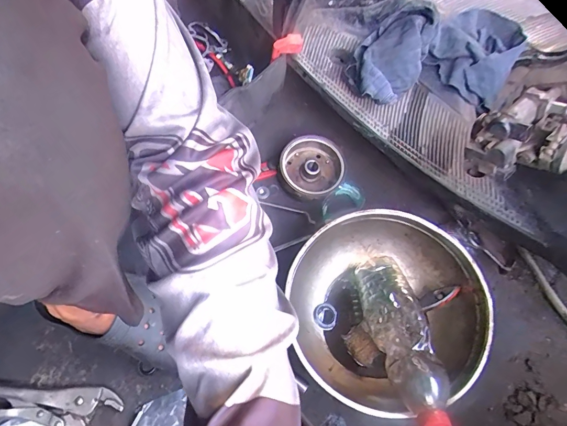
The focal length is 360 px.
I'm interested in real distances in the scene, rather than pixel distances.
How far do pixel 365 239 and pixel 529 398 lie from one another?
30.0cm

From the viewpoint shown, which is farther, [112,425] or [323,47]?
[323,47]

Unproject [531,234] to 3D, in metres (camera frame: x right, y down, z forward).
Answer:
(0.303, 0.027, 0.460)

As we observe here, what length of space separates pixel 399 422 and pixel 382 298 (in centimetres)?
16.7

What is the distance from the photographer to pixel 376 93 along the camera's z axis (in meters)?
0.529

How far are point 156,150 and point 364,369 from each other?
42.4 centimetres

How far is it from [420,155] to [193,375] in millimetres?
435

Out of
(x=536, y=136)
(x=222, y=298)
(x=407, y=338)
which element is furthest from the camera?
(x=407, y=338)

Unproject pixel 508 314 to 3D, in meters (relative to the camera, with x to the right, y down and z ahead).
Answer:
(0.334, 0.152, 0.555)

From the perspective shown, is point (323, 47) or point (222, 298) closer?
point (222, 298)

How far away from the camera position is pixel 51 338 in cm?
52.3

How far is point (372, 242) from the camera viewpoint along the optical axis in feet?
1.842

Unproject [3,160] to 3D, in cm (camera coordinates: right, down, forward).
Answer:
(-10.1, -1.9, 12.8)

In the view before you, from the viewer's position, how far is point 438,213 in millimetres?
595

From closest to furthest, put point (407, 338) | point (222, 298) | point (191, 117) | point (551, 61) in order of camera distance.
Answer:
point (222, 298) < point (191, 117) < point (407, 338) < point (551, 61)

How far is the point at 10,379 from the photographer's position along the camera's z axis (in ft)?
1.668

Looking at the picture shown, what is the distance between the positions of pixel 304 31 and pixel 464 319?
0.510 meters

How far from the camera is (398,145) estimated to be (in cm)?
52.4

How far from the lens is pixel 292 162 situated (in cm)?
64.5

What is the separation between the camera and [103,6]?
0.195 metres

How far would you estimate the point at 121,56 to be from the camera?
20.8cm

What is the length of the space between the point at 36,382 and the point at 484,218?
0.674 meters

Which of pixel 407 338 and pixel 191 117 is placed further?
pixel 407 338
